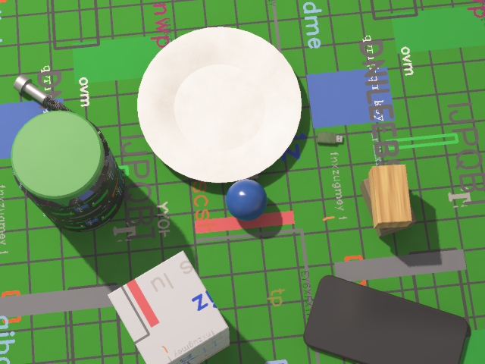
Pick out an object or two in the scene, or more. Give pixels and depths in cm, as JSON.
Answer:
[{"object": "plug", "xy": [329, 138], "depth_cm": 95.1}, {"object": "phone", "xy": [381, 327], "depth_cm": 90.0}]

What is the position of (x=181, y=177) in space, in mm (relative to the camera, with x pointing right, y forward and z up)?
(-64, 945, 5)

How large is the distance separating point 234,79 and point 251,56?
3.1 cm

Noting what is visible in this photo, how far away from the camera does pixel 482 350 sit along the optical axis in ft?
2.965

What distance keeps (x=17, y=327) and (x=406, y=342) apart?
0.393 meters

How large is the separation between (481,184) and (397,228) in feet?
0.364

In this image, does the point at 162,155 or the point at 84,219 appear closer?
the point at 84,219

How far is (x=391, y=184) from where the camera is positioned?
2.899 feet

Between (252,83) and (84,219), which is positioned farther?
(252,83)

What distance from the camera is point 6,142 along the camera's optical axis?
0.952m

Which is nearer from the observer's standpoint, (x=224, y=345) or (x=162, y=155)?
(x=224, y=345)

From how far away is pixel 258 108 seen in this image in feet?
3.150

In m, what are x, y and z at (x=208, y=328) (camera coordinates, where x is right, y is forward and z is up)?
(-0.027, 0.704, -0.116)

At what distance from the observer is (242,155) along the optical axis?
3.088ft

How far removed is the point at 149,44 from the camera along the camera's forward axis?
0.981 m

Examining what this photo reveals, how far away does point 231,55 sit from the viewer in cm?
97.0

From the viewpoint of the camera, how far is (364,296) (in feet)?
2.978

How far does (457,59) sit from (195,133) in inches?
11.78
